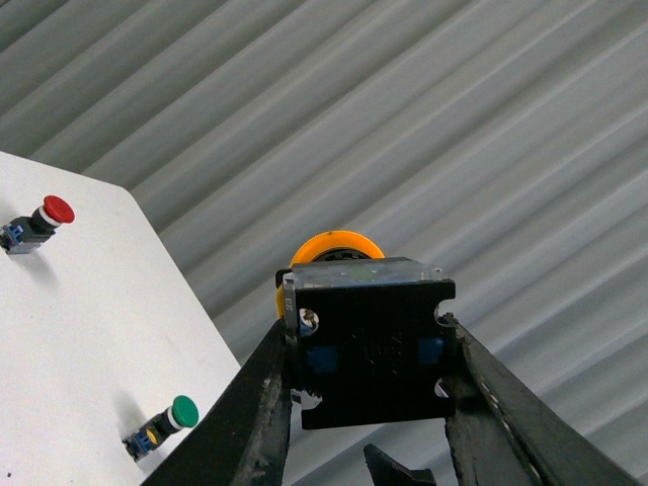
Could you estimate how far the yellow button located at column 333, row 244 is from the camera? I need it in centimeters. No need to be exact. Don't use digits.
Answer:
Fourteen centimetres
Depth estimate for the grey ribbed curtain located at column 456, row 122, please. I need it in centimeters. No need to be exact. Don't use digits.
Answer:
Ninety-four centimetres
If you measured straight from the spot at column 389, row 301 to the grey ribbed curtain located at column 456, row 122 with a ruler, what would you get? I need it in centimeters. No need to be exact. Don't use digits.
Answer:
Ninety-six centimetres
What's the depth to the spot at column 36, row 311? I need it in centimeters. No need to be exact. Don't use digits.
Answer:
Forty centimetres
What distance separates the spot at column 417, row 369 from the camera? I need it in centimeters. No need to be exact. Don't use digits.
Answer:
Eight centimetres
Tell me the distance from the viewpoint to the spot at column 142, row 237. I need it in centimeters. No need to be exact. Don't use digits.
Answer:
Seventy-five centimetres
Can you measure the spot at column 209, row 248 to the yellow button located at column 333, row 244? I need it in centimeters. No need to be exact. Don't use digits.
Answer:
Eighty-seven centimetres
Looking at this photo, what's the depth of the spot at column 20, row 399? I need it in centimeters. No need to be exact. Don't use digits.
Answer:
Thirty-three centimetres
